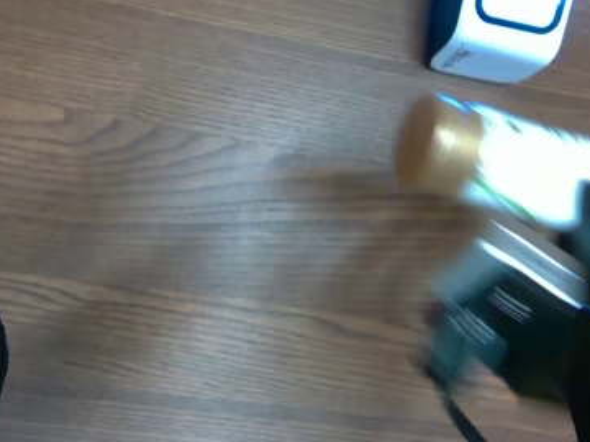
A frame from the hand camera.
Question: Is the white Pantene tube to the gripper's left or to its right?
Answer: right

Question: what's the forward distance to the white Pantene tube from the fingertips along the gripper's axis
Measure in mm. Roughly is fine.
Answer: Looks like 165 millimetres.

